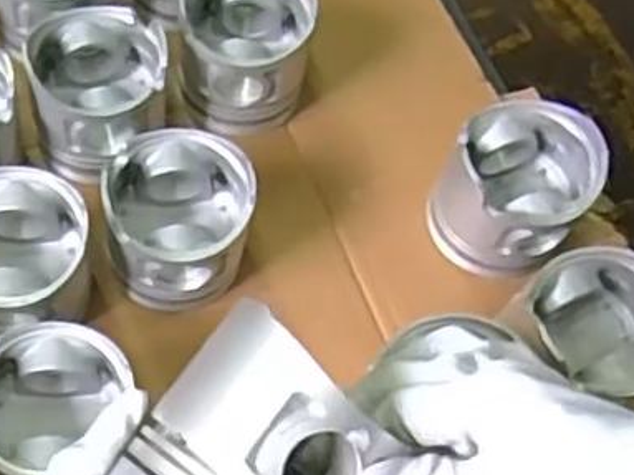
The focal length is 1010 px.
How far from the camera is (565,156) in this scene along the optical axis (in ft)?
2.318

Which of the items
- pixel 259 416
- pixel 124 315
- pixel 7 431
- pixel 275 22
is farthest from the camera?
pixel 275 22

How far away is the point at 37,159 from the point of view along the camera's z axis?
70.8 cm

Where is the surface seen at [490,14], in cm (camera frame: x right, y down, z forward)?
(28.9, -37.5, 175.4)

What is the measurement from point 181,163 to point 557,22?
1.282 metres

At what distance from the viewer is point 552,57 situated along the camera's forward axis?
69.41 inches

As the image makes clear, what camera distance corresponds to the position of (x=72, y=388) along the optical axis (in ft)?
1.941

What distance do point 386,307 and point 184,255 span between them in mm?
157

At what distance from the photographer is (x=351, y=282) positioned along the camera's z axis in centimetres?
70.4

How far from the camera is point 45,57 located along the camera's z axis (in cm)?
68.1

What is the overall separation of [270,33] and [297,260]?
169 mm

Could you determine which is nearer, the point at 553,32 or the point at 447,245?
the point at 447,245

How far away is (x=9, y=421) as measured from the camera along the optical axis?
1.905 ft

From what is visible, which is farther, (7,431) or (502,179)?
(502,179)

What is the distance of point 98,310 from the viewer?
26.28 inches

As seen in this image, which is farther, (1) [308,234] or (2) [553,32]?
(2) [553,32]

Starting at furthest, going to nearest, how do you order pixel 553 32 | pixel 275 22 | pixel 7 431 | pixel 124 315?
pixel 553 32 → pixel 275 22 → pixel 124 315 → pixel 7 431

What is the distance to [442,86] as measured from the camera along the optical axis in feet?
2.600

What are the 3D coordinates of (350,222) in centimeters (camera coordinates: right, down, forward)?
(2.3, -1.0, 72.2)

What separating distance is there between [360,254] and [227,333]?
0.326 metres

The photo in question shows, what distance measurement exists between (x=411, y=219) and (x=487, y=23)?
1106mm

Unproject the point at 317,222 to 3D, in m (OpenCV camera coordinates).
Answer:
(0.000, -0.010, 0.719)

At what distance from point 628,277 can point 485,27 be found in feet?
3.792
